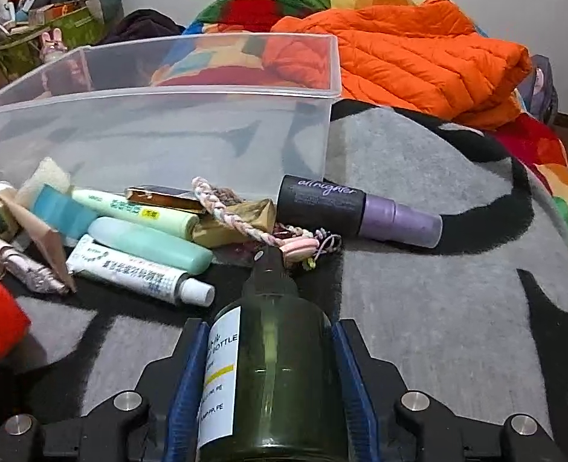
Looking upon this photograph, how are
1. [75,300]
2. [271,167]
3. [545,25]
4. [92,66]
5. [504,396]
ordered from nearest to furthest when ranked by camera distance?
[504,396] → [75,300] → [271,167] → [92,66] → [545,25]

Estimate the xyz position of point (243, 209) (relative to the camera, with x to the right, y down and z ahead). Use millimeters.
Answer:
(-21, -11, 189)

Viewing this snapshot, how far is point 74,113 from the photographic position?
19.0 cm

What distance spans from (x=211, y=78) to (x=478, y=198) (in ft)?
0.820

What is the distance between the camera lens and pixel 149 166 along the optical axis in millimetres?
213

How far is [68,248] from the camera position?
18.8 cm

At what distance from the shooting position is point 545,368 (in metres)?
0.131

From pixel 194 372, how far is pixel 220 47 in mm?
294

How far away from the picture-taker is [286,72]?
0.310 m

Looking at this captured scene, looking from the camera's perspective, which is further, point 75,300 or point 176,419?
point 75,300

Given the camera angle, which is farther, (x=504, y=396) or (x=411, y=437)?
(x=504, y=396)

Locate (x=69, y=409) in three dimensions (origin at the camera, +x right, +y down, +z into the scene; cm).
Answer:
(-8.4, 7.0, 11.7)

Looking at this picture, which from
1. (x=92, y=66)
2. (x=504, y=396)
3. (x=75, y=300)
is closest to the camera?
(x=504, y=396)

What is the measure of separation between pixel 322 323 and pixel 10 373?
0.117 meters

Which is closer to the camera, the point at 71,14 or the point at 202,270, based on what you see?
the point at 202,270

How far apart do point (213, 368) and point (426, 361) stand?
9.1cm

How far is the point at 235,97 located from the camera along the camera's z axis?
17.8cm

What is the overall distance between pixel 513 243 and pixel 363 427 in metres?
0.175

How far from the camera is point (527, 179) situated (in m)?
0.233

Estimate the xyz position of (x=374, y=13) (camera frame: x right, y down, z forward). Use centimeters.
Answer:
(16.8, -39.5, 58.4)

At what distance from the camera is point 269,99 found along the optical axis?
0.178 metres

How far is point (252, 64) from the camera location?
310 millimetres

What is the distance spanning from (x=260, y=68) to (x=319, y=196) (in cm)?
18.2
